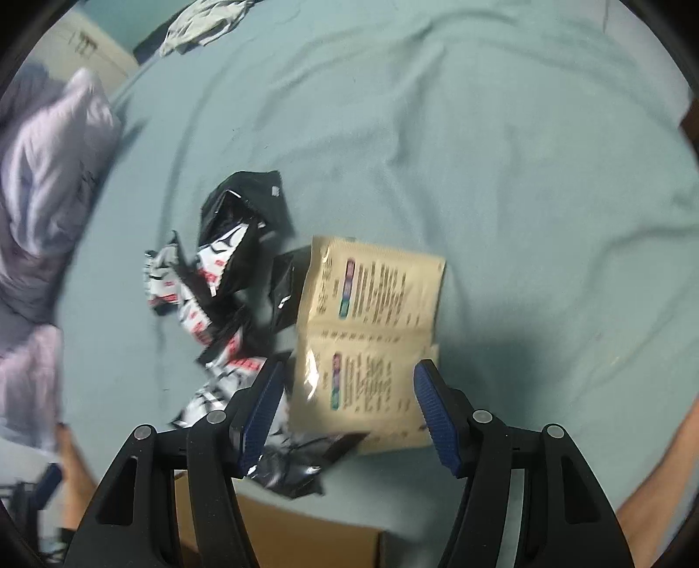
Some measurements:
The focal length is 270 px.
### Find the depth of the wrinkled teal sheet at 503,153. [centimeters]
12.5 cm.

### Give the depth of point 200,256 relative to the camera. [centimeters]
13.1 cm.

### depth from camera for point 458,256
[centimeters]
12.7 cm.

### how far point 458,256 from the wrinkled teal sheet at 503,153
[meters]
0.075 m.

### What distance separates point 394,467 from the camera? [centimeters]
12.5 cm.

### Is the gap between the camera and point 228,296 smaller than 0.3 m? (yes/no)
Yes.

